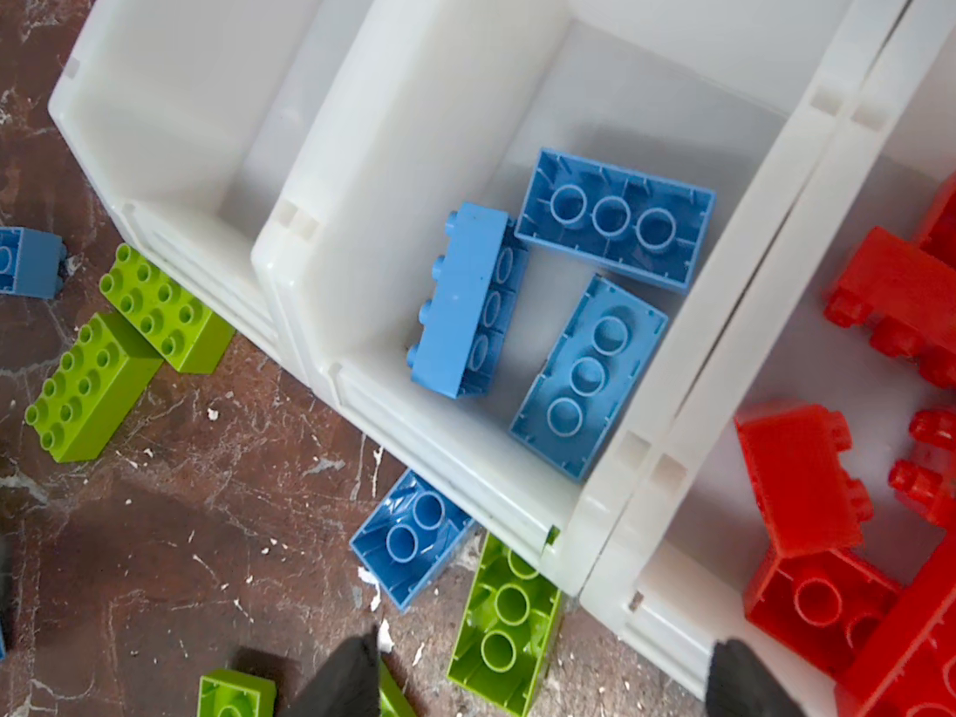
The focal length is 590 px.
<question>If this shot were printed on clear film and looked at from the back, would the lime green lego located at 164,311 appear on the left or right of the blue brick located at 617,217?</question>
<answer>right</answer>
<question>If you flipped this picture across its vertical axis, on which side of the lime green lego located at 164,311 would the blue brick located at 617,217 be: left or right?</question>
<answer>left</answer>
